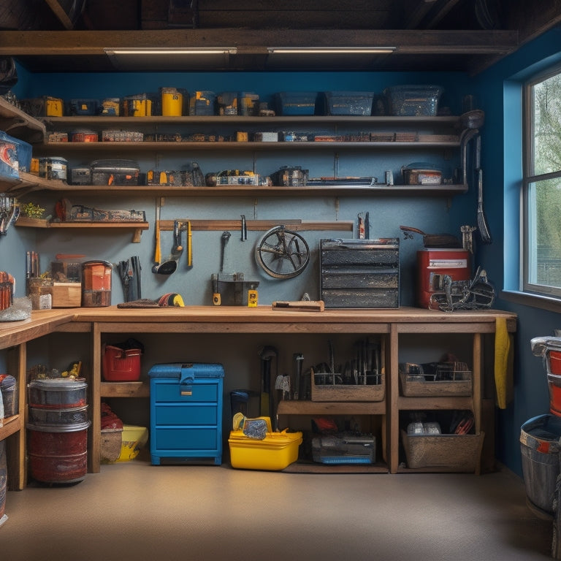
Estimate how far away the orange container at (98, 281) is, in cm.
487.9
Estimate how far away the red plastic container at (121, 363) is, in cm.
476.6
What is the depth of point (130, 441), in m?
4.762
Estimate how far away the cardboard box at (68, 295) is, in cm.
479.3
